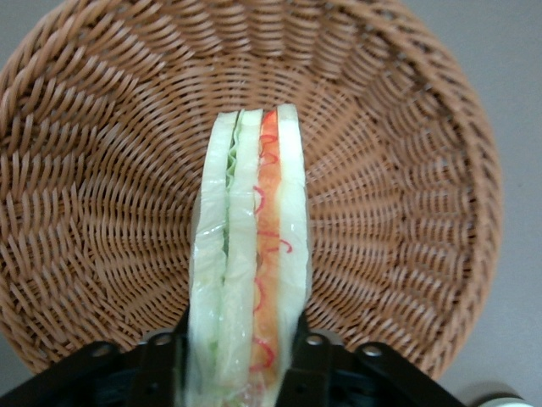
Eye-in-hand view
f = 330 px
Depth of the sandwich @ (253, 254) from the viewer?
It's roughly 13 centimetres from the lens.

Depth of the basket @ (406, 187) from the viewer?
It's roughly 22 centimetres from the lens.

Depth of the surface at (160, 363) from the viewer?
It's roughly 10 centimetres from the lens.

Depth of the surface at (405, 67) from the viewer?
It's roughly 17 centimetres from the lens.

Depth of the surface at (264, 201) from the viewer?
It's roughly 14 centimetres from the lens.

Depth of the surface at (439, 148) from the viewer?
It's roughly 19 centimetres from the lens.

